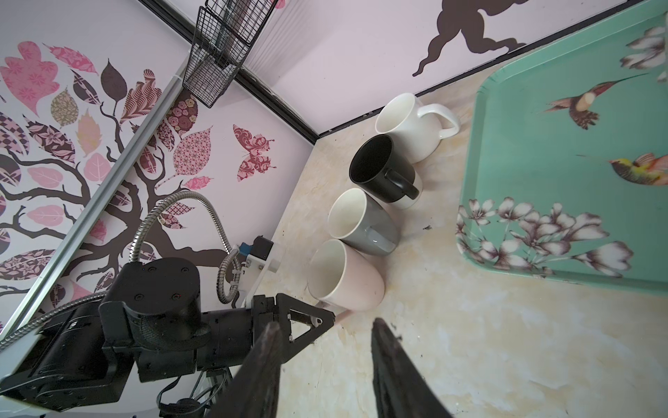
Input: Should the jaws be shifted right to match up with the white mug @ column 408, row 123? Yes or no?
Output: Yes
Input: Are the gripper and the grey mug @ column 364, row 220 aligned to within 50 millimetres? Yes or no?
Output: No
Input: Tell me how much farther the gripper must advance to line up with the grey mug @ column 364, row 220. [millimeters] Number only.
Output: 214
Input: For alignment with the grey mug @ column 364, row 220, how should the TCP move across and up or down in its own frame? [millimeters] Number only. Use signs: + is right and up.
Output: 59, -83
